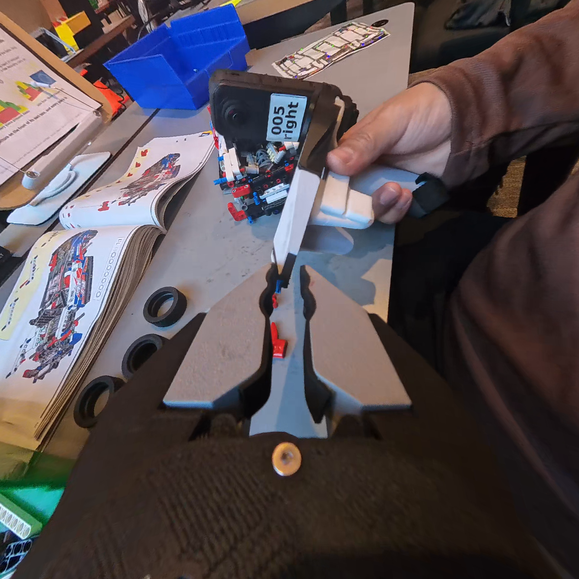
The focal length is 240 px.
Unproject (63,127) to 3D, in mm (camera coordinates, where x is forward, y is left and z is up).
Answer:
(446, 416, 297)

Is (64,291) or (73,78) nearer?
(64,291)

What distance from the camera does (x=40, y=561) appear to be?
0.134ft

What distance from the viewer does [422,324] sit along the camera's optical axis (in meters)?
0.28

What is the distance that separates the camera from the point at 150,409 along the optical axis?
0.06m

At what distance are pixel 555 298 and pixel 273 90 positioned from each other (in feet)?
0.79

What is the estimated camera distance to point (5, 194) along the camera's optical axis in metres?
0.38

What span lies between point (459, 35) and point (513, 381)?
46.58 inches

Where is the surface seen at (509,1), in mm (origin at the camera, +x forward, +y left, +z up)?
(734, -665, 871)

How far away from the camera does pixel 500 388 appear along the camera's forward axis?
16.5cm

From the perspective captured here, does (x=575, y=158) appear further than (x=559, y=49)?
Yes

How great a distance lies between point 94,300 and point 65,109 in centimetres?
44.6

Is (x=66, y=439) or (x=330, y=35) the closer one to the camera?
(x=66, y=439)

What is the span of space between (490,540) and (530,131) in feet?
0.91

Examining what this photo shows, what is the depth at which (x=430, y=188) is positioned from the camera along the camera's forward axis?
0.19 meters

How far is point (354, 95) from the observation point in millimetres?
382

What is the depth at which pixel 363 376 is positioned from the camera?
71 millimetres

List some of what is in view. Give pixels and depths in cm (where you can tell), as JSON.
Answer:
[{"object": "blue bin", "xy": [188, 69], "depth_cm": 71.2}, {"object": "open instruction booklet", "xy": [103, 282], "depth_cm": 27.7}, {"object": "sticker sheet", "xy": [332, 50], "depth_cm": 49.1}, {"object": "small blue pin", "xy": [280, 283]}, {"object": "partly built model", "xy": [257, 185], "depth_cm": 28.3}, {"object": "grey table", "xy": [200, 250], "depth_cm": 29.9}]
